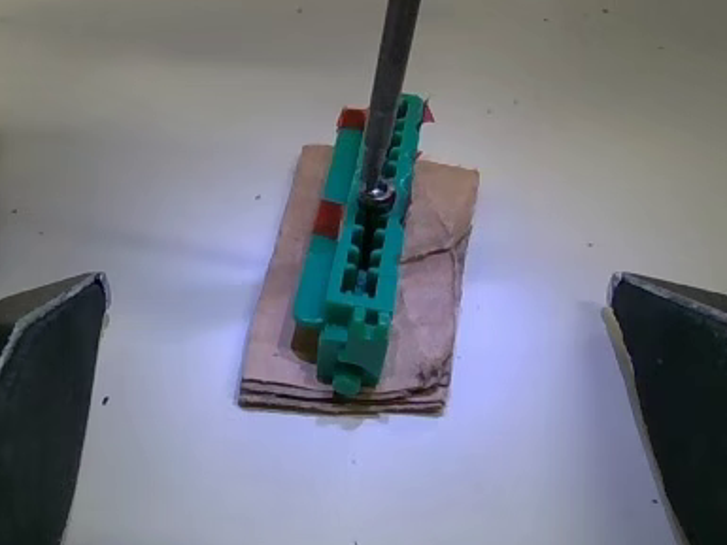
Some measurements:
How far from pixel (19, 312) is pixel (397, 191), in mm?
In the real scene, pixel (397, 191) and pixel (19, 312) are separated by 50 millimeters, point to point.

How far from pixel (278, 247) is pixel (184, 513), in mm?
The segment joining pixel (184, 513) and pixel (278, 247) has a length of 41 millimeters.

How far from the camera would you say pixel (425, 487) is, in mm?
The picture puts pixel (425, 487) at a depth of 92 millimeters.

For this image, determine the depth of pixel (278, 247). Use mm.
The camera is separated from pixel (278, 247) by 110 millimeters.

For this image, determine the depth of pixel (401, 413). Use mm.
Pixel (401, 413) lies at roughly 98 millimeters from the camera.

